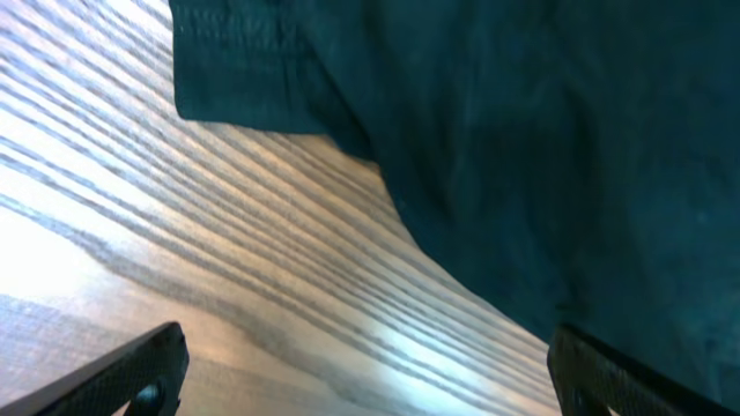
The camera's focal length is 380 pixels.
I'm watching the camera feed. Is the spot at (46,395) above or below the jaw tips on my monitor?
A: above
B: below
B
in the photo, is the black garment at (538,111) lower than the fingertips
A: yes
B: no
B
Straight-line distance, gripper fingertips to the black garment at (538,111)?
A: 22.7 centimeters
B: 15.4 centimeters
B
